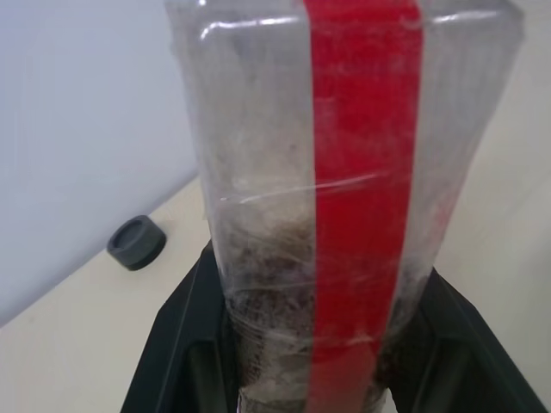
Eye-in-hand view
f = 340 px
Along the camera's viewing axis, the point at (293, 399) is 6.4 centimeters out.
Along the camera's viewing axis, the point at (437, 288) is 6.9 centimeters out.
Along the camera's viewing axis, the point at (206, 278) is 6.7 centimeters out.
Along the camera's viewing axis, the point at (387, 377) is 6.7 centimeters out.
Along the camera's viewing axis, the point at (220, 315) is 5.9 centimeters out.
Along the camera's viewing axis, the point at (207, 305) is 6.1 centimeters out.
